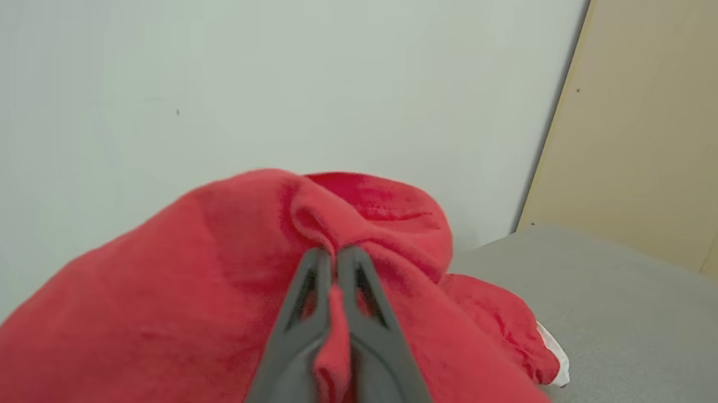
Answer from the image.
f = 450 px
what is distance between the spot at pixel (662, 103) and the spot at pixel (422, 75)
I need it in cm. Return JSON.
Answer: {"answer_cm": 77.0}
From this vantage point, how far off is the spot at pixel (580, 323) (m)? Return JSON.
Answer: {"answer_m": 0.737}
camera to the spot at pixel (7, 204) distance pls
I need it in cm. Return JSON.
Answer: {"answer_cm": 49.9}
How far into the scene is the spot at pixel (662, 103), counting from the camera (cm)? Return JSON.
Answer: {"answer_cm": 132.0}
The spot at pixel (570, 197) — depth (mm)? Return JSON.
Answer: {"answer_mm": 1522}
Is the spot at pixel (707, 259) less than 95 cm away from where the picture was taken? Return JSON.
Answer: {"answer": false}
